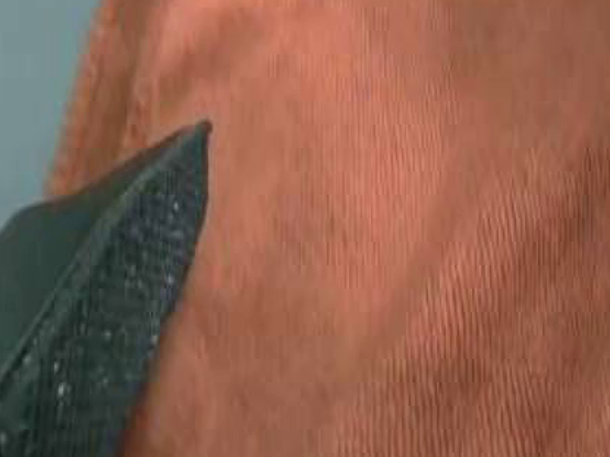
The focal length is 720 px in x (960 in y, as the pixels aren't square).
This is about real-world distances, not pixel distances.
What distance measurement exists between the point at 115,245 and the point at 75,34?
0.121 m

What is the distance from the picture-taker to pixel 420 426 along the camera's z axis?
124mm

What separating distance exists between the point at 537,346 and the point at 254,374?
5.1 cm

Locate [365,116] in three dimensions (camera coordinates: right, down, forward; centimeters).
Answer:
(1.4, -1.9, 16.3)

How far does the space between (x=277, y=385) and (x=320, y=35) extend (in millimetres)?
74

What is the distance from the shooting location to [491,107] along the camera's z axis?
0.520 ft

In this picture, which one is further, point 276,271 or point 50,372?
point 276,271

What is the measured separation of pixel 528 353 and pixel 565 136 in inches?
1.59

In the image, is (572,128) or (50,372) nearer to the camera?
(50,372)

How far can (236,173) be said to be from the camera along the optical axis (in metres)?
0.158

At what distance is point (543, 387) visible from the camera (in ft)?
0.415

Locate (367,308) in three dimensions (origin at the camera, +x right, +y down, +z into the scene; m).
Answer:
(0.012, 0.011, 0.137)

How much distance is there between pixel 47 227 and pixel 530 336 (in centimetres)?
8.2

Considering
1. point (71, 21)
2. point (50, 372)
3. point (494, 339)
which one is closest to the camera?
point (50, 372)

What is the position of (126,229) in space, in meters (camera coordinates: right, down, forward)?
(-0.022, 0.000, 0.099)

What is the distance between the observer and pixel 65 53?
201 millimetres

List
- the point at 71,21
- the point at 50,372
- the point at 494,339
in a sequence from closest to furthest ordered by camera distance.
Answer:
the point at 50,372 → the point at 494,339 → the point at 71,21

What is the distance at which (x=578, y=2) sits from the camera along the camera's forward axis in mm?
171

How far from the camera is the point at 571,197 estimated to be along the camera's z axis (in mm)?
142

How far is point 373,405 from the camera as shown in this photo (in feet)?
0.415

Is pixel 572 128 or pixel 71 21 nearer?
pixel 572 128

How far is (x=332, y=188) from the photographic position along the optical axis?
0.153 m
